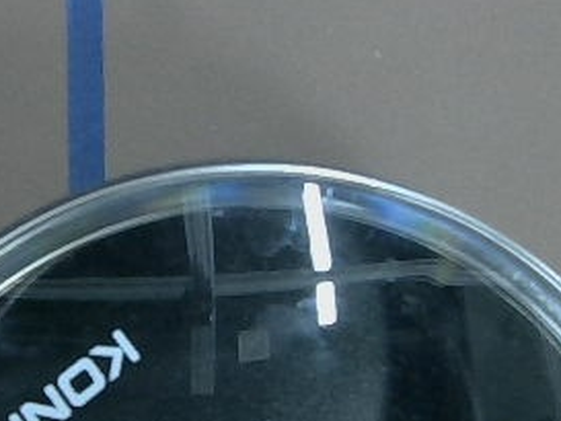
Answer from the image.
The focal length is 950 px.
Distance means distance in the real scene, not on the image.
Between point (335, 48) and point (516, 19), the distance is 53 mm.
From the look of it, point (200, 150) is 265 mm from the camera.
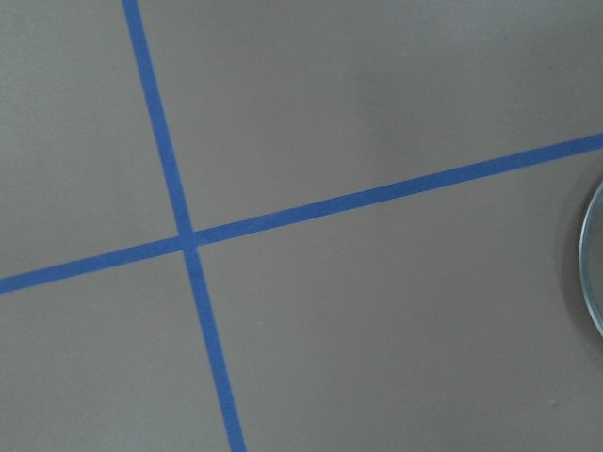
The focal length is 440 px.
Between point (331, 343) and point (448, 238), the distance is 105 mm.
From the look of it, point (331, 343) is 292 mm from the camera.
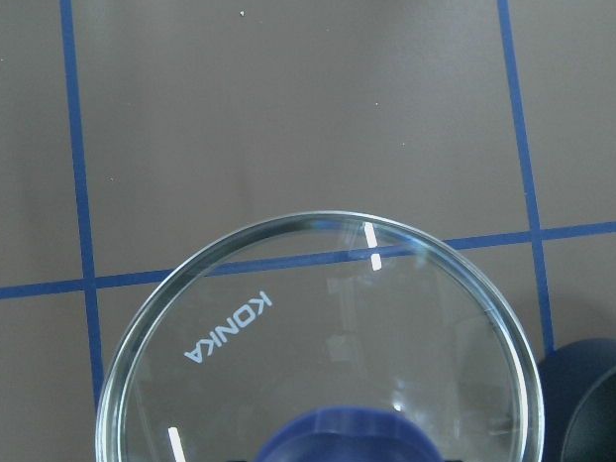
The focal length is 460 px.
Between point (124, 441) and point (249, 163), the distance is 263 mm.
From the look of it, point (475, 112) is 425 mm from the camera.
